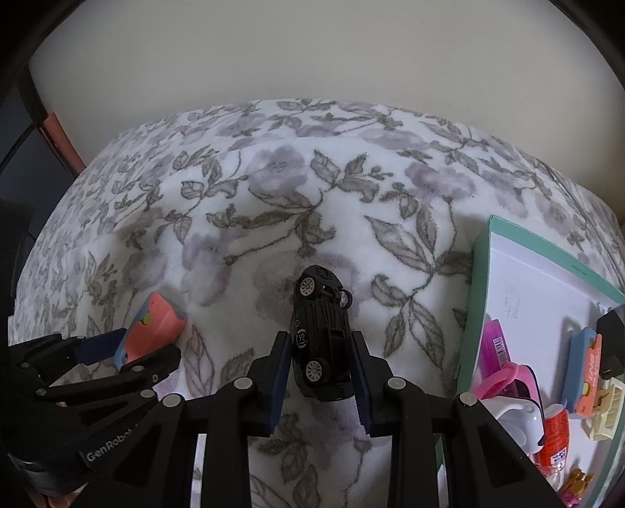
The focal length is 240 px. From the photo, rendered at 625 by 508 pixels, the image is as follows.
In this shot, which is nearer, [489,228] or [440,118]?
[489,228]

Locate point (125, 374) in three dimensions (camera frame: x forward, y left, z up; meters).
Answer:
(0.087, 0.099, -0.051)

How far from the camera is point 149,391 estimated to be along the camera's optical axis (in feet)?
0.268

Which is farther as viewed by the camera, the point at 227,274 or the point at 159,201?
the point at 159,201

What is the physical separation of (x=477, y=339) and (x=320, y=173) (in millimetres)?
180

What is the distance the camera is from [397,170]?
0.196 meters

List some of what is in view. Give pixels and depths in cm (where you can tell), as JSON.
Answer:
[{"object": "black toy car", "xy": [320, 313], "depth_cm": 12.1}, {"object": "orange bottle", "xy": [557, 426]}]

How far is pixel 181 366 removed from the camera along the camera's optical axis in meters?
0.138

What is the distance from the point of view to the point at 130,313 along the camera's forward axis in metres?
0.162

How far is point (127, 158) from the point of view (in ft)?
1.054

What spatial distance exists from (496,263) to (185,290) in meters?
0.237

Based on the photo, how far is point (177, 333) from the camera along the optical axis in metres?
0.145

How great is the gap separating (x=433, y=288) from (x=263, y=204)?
148 mm

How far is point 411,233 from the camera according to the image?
0.165m

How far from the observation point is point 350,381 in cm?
10.9

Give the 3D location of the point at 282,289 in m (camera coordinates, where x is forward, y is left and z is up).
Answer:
(0.157, 0.023, -0.009)

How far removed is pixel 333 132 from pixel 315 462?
298mm
